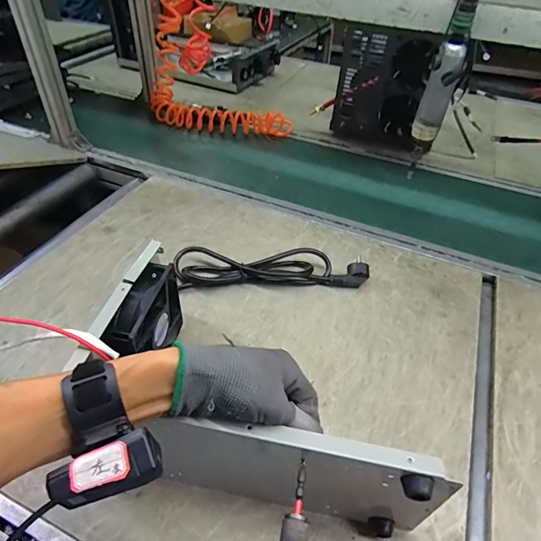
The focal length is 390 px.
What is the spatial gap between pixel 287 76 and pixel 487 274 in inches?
43.13

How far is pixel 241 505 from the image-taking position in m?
0.420

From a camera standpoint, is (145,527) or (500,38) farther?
(500,38)

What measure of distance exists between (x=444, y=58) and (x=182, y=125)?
29.11 inches

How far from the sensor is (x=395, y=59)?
3.092ft

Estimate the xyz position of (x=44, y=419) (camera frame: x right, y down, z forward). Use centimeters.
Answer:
(-15.6, 10.3, 27.1)

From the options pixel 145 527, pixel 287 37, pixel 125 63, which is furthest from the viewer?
pixel 287 37

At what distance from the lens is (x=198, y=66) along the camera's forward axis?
1.357 metres

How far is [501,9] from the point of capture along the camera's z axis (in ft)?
1.669

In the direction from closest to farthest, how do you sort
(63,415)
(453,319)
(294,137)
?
(63,415)
(453,319)
(294,137)

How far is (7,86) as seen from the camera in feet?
3.397

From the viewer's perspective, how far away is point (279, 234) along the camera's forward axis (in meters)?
0.768

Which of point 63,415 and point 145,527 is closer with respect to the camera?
point 63,415

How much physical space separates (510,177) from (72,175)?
3.493ft

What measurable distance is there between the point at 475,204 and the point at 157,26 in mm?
942

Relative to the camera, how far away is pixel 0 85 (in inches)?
39.99

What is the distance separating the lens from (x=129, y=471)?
268 millimetres

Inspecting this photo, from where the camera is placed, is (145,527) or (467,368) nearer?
(145,527)

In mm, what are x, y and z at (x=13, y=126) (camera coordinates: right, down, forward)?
(-685, -384, 1048)

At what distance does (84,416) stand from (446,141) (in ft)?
3.764

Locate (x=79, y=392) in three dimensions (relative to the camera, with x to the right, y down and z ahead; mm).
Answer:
(-135, 86, 277)

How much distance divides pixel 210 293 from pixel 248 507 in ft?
1.032

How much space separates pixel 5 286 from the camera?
24.57 inches
